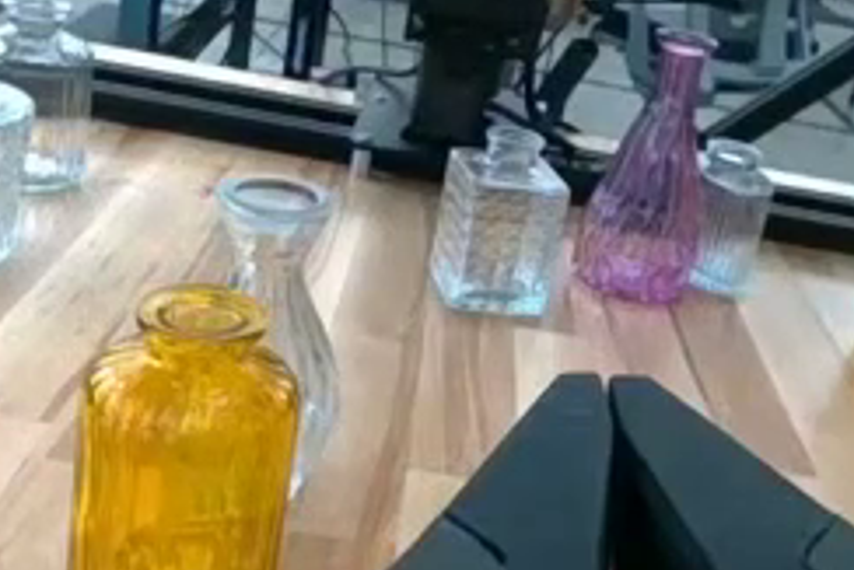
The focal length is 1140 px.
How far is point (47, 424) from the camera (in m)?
0.417
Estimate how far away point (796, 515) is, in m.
0.075
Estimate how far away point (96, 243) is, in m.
0.566
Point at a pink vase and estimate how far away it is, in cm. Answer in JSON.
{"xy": [642, 215], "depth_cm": 62.3}
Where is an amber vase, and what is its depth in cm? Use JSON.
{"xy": [194, 393], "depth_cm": 30.2}
